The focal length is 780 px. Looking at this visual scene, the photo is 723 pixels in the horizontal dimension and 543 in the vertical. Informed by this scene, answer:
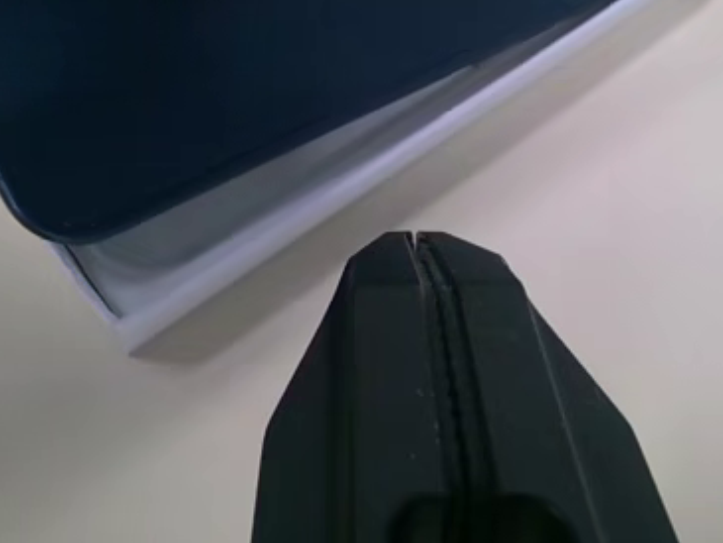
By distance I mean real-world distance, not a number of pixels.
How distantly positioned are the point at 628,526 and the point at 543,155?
0.123 m

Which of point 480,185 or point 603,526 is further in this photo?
point 480,185

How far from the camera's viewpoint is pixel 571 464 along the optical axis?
2.46 inches

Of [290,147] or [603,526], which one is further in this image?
[290,147]

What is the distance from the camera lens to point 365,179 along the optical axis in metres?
0.159

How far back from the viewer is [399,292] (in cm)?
7.7

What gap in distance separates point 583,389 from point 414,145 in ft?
0.335

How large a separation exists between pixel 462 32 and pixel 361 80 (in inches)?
1.14

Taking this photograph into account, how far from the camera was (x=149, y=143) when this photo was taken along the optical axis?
0.409 ft

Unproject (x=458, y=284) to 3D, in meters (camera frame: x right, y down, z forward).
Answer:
(0.009, 0.001, 0.077)

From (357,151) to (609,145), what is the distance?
2.35 inches

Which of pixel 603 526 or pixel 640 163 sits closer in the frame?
pixel 603 526

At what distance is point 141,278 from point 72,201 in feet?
0.081

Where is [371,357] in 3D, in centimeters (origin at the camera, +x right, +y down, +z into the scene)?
(0.1, 0.7, 6.9)

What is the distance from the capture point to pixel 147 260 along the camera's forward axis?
0.144 m

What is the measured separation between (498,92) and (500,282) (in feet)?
0.334

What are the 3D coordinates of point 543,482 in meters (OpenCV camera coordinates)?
(0.014, 0.016, 0.060)

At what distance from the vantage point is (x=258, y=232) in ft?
0.493

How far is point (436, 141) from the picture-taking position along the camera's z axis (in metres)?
0.167

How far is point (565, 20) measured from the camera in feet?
0.576

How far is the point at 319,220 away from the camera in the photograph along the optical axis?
0.155 metres
